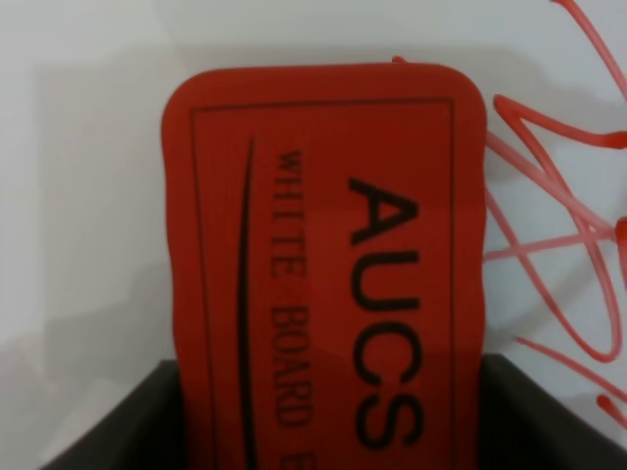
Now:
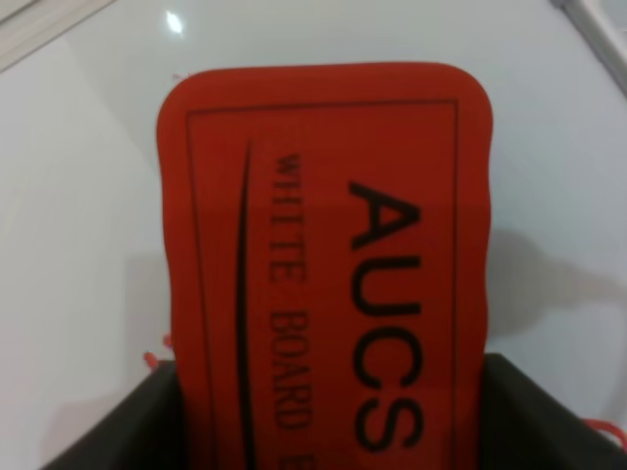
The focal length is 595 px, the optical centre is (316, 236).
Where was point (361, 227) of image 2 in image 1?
moved
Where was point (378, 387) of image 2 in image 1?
moved
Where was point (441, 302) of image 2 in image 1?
moved
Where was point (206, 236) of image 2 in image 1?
moved
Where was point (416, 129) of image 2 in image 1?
moved
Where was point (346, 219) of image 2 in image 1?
moved
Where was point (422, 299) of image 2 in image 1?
moved
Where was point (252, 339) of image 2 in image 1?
moved
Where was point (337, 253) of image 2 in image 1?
moved
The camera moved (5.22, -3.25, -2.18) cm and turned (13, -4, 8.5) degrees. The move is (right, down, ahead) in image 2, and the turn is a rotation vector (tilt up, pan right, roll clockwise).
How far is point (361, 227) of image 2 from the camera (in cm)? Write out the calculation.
In image 1: it moved, so can't triangulate
Depth by eye ≈ 9.0 cm
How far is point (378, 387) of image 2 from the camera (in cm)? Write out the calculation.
In image 1: it moved, so can't triangulate
Depth by eye ≈ 9.3 cm
